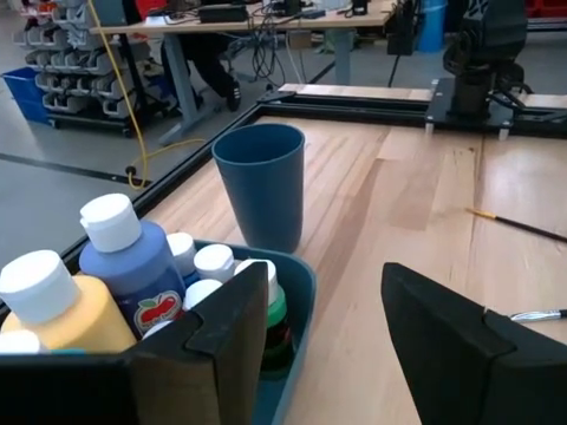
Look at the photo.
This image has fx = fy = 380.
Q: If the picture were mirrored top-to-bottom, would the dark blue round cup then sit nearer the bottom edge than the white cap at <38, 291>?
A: yes
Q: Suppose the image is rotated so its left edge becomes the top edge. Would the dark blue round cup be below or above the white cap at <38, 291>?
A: below
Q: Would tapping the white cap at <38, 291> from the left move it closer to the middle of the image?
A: yes
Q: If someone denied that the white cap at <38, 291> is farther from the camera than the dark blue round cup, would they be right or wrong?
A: right
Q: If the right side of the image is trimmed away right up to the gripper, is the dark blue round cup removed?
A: no
